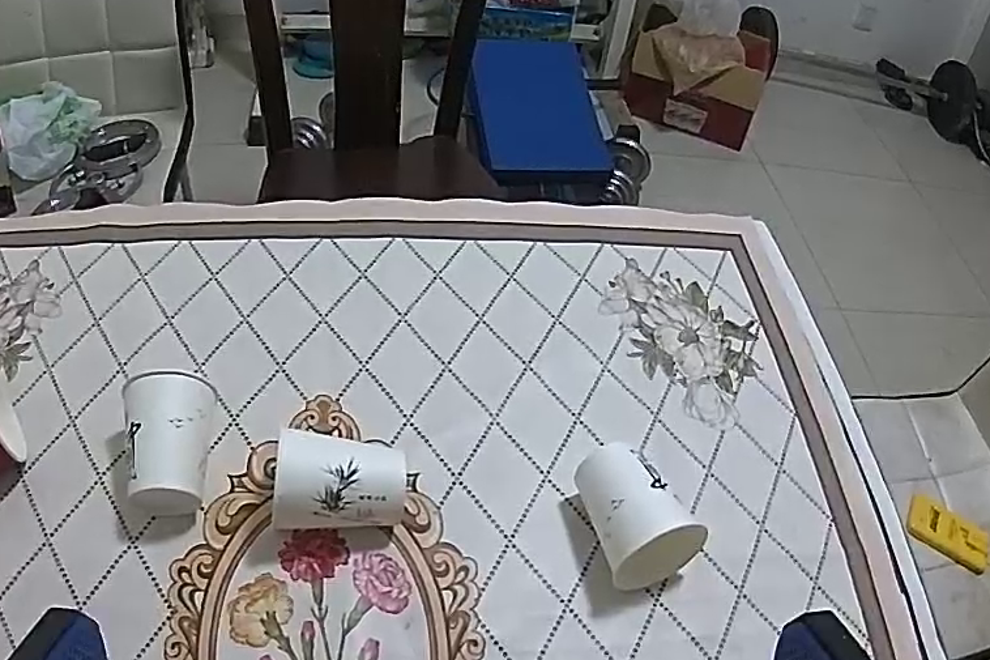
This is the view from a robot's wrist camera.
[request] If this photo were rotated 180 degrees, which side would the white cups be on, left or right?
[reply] right
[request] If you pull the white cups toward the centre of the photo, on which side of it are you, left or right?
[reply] right
